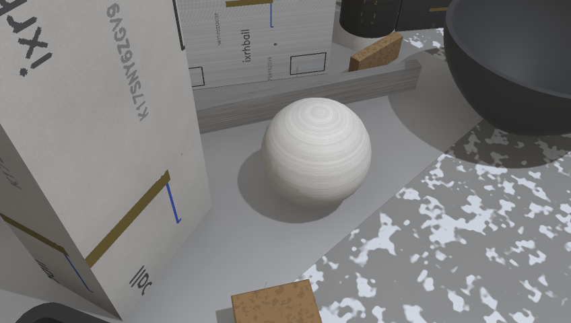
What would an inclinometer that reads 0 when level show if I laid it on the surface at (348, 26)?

About 90°

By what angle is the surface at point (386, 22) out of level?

About 90°

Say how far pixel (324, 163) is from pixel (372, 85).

About 0.132 m

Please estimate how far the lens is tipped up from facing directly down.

About 42°

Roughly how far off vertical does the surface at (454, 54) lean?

About 9°

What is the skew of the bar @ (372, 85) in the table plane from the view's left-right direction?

About 18°

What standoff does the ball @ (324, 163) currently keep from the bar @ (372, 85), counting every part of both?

About 0.038 m

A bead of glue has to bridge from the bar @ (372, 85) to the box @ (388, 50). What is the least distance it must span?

About 0.011 m

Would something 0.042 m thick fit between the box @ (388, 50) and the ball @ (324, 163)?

Yes

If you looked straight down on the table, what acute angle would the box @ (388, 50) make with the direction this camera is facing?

About 47°

